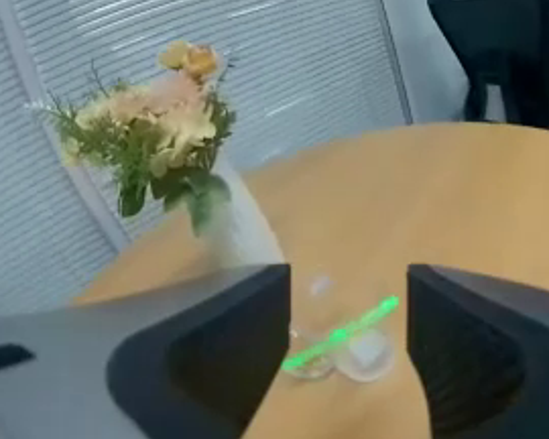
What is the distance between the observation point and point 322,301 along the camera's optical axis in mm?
391

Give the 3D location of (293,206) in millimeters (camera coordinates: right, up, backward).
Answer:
(36, 24, -596)

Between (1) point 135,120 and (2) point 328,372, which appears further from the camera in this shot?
(2) point 328,372

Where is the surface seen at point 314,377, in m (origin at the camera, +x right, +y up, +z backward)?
(0.035, -0.161, -0.316)

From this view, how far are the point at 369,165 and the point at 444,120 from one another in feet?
3.07

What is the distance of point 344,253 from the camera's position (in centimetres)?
44.2

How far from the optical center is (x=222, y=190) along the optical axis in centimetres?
31.8

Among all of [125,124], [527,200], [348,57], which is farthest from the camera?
[348,57]

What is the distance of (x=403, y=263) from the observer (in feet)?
1.25

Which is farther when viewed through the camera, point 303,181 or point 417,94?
point 417,94

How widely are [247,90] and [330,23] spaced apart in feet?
1.19

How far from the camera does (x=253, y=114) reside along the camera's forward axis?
856 mm

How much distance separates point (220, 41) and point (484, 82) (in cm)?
97.5

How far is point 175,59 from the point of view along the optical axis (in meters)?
0.29

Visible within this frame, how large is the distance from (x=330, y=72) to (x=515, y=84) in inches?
26.50

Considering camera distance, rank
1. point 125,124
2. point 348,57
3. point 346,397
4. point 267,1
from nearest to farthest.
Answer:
point 125,124 → point 346,397 → point 267,1 → point 348,57

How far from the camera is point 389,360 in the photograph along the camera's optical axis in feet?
0.97

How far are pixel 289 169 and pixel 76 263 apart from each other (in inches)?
24.72

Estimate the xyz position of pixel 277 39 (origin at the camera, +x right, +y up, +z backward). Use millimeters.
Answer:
(-7, 514, -790)

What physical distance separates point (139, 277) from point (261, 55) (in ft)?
2.10

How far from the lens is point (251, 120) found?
86.3 centimetres

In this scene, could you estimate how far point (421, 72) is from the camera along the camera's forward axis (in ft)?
3.52

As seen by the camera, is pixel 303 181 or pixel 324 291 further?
pixel 303 181
